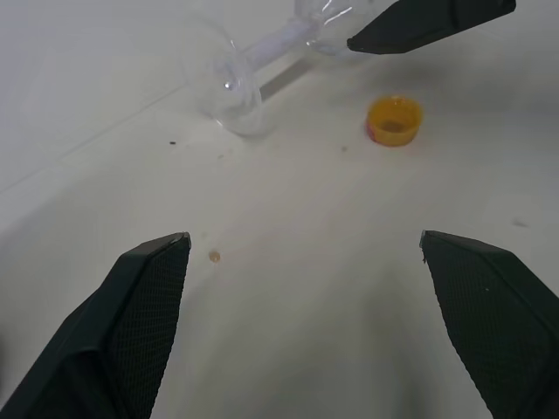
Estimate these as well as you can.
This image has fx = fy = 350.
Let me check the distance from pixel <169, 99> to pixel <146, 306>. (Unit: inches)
8.2 inches

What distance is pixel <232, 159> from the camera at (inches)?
8.0 inches

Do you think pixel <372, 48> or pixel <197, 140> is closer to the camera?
pixel <372, 48>

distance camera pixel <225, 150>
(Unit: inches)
8.2 inches

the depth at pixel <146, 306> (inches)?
2.8 inches

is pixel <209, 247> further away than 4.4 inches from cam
yes

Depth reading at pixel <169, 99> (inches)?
9.7 inches

